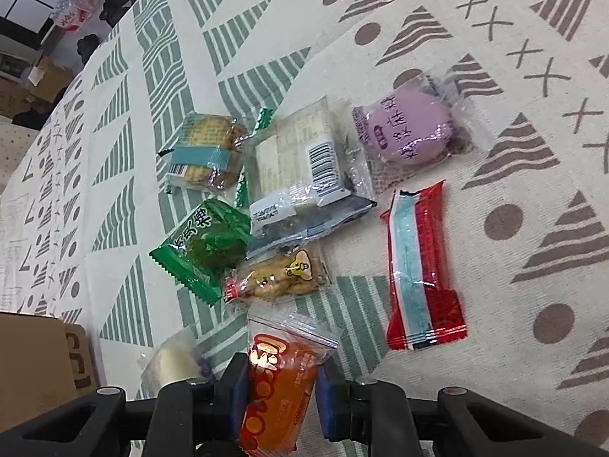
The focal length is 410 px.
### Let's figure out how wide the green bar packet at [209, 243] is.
50 mm

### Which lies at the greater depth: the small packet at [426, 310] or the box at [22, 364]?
The box

